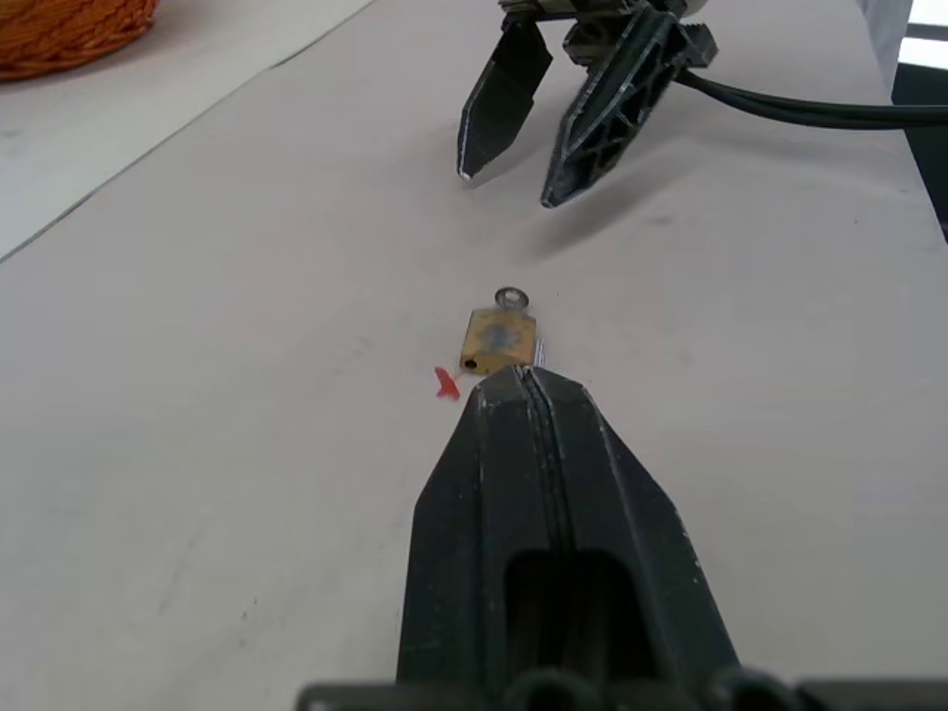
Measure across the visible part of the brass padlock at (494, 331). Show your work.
True size ≈ 2.2 cm
Edge pixels: (467, 331), (536, 331)
Size in the image = 536 − 467 = 69 px
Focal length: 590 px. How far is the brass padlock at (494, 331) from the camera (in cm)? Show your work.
Depth = focal length × true size ÷ size in the image = 590 × 2.2 ÷ 69 = 18.8 cm
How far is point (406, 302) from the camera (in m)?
0.215
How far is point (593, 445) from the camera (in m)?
0.069
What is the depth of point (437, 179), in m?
0.274
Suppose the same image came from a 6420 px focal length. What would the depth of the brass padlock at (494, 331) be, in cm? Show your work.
Depth = focal length × true size ÷ size in the image = 6420 × 2.2 ÷ 69 = 204.7 cm
